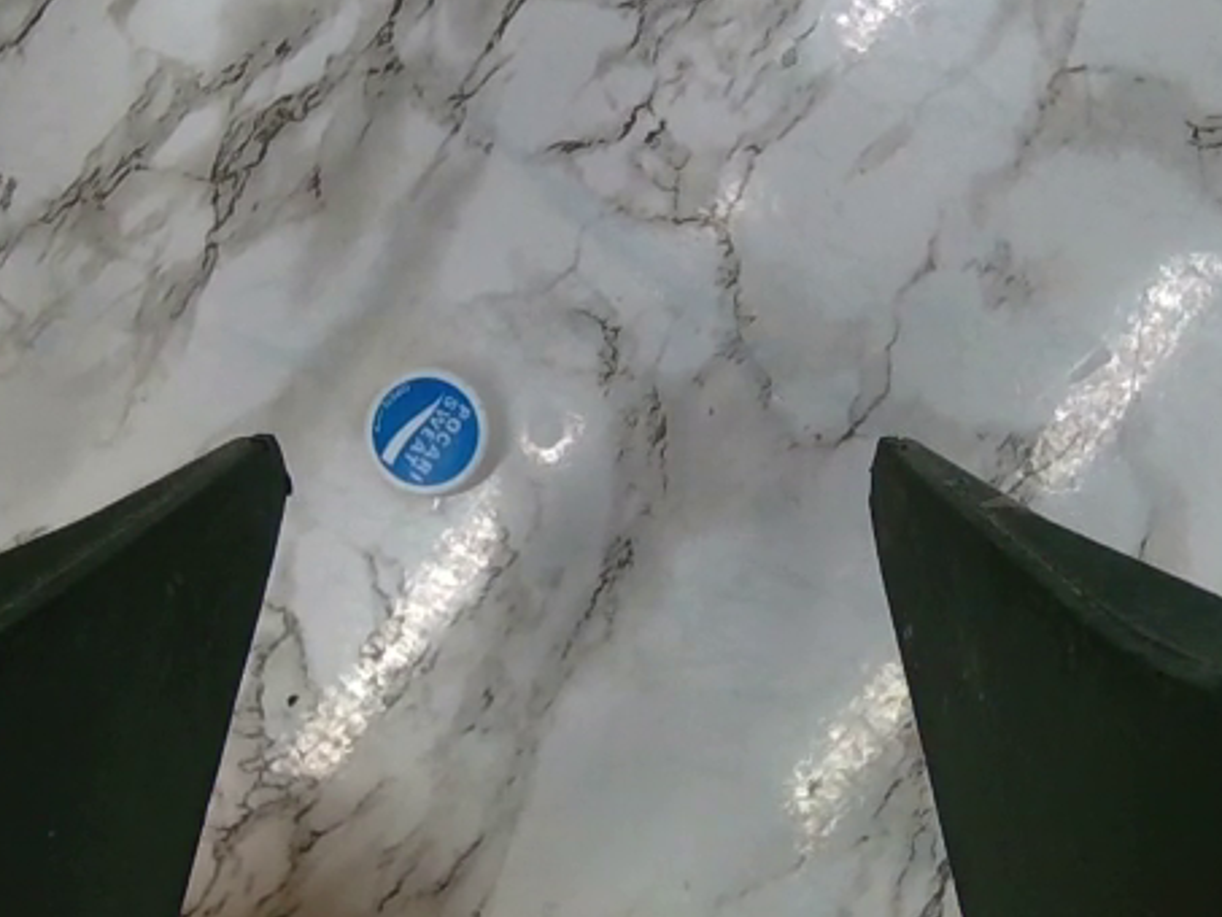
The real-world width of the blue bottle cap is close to 2.7 cm.
